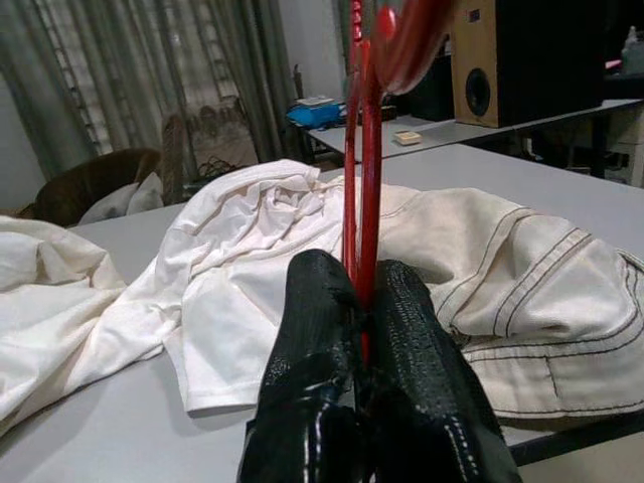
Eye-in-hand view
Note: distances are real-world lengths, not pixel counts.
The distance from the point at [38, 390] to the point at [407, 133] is 90 cm.
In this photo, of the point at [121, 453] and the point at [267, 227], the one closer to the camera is the point at [121, 453].
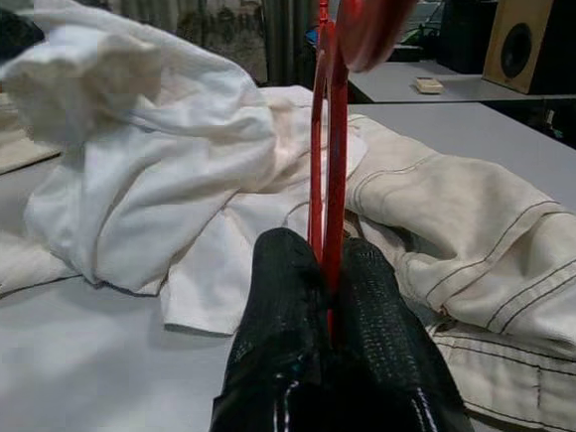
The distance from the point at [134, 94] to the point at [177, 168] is 6 cm.
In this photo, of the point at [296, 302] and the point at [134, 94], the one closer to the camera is the point at [296, 302].
